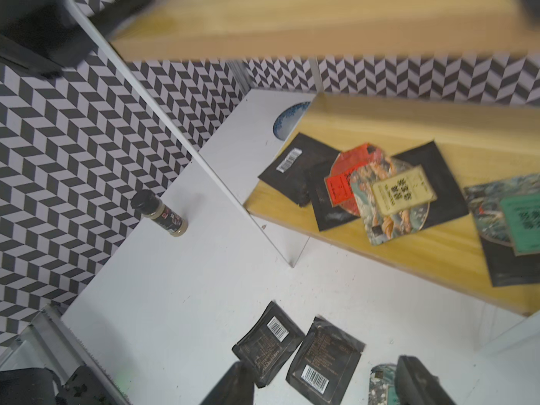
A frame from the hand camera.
Of the surface at (366,203) and the surface at (56,88), the one farther from the camera is the surface at (56,88).
Of the surface at (1,50) and the surface at (223,145), the one farther from the camera is the surface at (223,145).
The surface at (13,260) sits 554 millimetres from the camera.
From the surface at (1,50) to the surface at (223,145) it is 501 millimetres.
Relative to the camera, the surface at (237,234) sits at a depth of 503 millimetres.
In this image, the depth of the surface at (84,326) is roughly 526 millimetres.
A straight line from the surface at (13,260) to the surface at (56,88) would be 311 millimetres long.
